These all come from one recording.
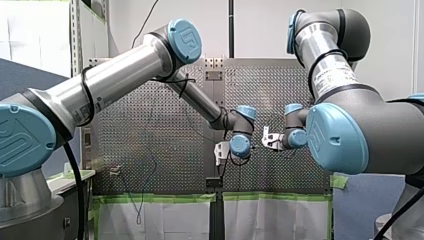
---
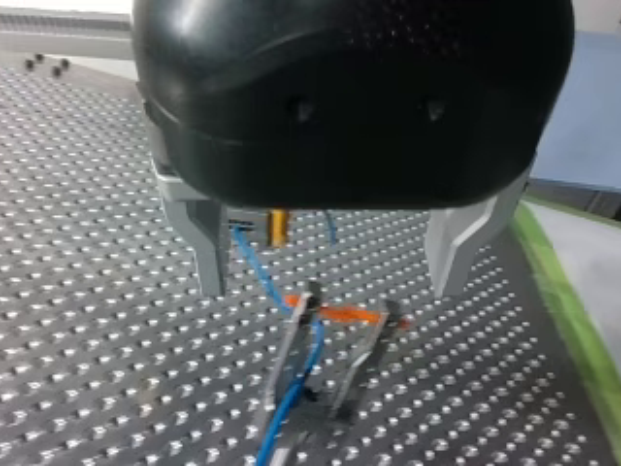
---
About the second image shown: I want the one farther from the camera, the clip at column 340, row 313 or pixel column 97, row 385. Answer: Pixel column 97, row 385
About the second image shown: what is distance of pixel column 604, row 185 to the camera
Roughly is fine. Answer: 79 cm
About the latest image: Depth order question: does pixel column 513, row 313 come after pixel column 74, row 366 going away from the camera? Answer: Yes
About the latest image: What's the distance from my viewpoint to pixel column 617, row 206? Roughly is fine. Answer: 131 cm
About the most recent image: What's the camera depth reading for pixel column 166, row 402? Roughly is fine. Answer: 33 cm
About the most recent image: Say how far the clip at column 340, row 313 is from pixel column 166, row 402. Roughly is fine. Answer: 19 cm
